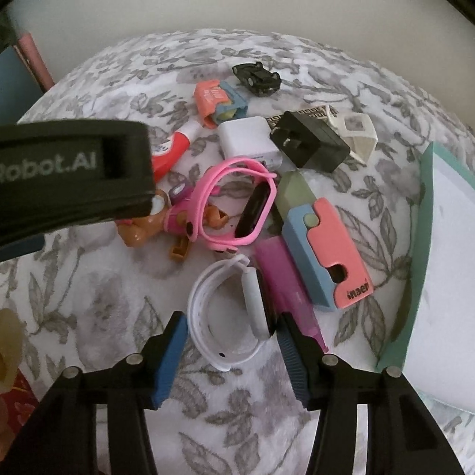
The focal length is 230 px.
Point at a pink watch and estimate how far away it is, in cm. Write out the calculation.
Location: (228, 241)
Endpoints: (209, 248), (250, 158)
Size in the image = √((250 − 209)² + (248 − 158)²) = 99 px
Real size ≈ 6.0 cm
Distance from the camera = focal length × real size ÷ size in the image = 230 × 6.0 ÷ 99 = 13.9 cm
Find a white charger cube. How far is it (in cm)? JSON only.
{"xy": [242, 137], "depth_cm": 14.9}
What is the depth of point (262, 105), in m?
0.198
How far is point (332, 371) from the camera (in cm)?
6.5
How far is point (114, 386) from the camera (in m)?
0.057
